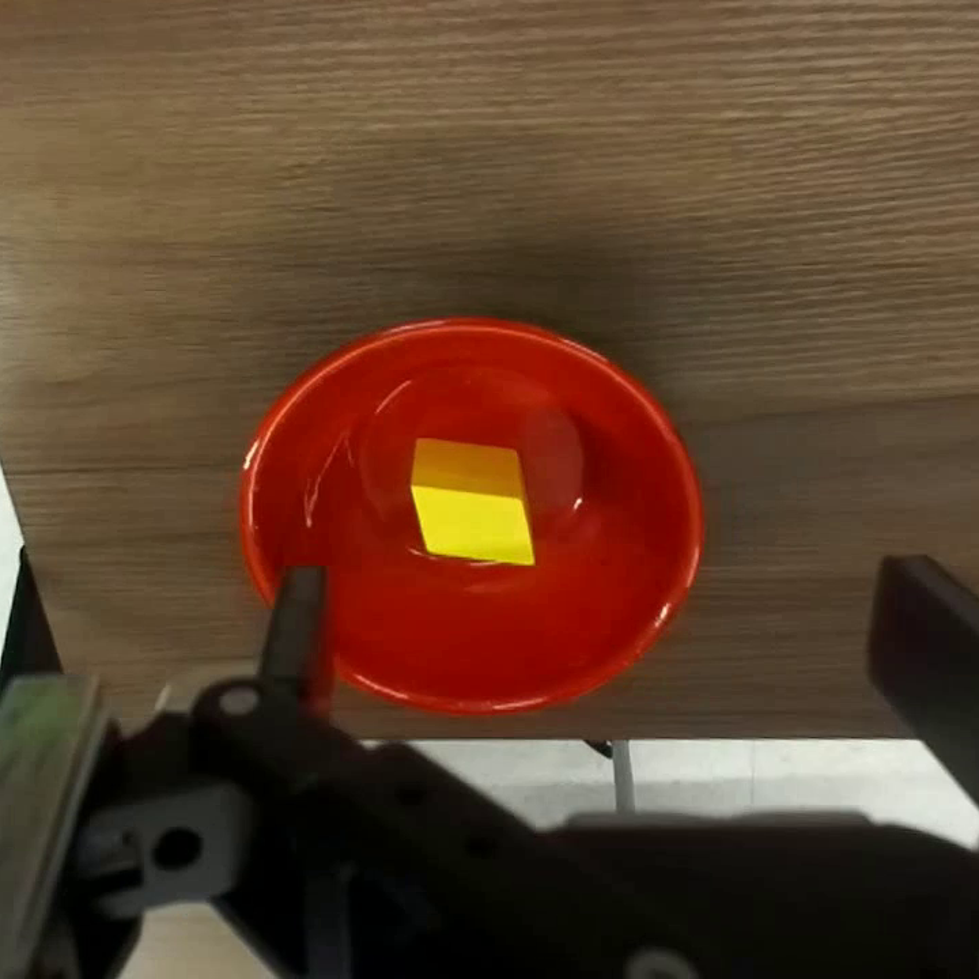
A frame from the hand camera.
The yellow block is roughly 4 centimeters across.
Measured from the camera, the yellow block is 36 centimeters away.
